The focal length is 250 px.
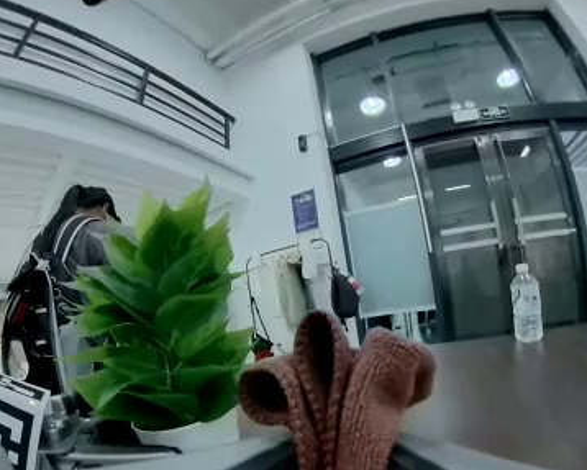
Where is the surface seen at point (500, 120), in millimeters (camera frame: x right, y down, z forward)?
(2108, -1396, 2122)

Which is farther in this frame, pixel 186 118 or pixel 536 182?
pixel 186 118

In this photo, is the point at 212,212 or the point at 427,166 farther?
the point at 212,212

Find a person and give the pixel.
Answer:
[61, 277]

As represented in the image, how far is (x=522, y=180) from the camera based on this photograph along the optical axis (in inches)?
77.95

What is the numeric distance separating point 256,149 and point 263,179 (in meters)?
0.456

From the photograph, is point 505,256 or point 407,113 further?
point 407,113

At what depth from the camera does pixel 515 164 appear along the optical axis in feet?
6.691

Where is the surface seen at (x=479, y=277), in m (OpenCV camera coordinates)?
(1.883, 0.345, 2.071)

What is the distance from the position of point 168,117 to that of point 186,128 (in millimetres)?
464

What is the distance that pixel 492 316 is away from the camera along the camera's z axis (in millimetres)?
1922

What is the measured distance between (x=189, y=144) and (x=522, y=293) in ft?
9.192

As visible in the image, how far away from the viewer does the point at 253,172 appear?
129.93 inches

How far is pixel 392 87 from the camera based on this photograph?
2.969 meters

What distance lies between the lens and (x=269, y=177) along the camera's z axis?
10.371 feet

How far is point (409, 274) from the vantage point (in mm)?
2464

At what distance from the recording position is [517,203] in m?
1.974

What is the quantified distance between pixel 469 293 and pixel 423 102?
2.337 m

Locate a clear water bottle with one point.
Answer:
[527, 305]
